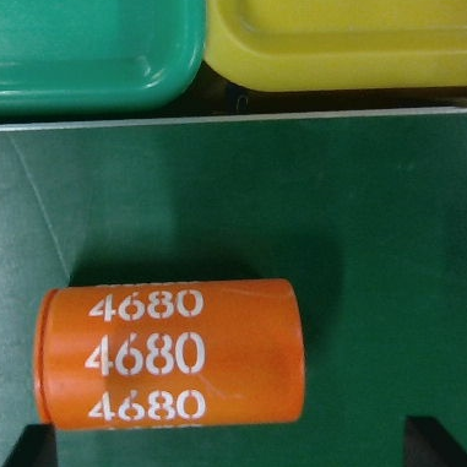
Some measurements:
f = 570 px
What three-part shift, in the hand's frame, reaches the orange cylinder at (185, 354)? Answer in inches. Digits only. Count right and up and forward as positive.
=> (-0.4, 0.7, 0.5)
